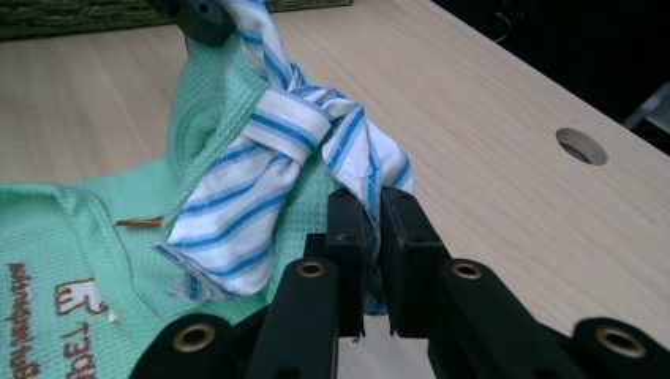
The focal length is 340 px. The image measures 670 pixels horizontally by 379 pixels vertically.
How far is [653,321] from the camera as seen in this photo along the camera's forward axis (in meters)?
0.212

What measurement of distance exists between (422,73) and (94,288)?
1.041 ft

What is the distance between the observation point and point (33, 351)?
14.3cm

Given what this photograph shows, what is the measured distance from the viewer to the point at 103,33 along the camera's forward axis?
11.26 inches

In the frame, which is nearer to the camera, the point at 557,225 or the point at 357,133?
the point at 357,133

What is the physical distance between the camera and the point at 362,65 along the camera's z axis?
33.1cm

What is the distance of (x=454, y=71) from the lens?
0.360 metres

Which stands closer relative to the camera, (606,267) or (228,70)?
(228,70)

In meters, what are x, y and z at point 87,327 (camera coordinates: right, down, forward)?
(-0.110, 0.062, 0.152)

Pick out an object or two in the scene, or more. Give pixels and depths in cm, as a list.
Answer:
- striped cloth (275, 149): 9.4 cm

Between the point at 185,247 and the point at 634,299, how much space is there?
27.0 centimetres

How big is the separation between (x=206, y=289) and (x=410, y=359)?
0.111 meters

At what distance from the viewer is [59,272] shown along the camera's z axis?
16.4 centimetres

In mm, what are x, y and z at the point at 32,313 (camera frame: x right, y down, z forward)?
(-134, 55, 151)

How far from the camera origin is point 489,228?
23.3 cm

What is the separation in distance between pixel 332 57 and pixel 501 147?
6.87 inches

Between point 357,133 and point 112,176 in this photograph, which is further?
point 112,176

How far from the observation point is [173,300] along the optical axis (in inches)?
6.50
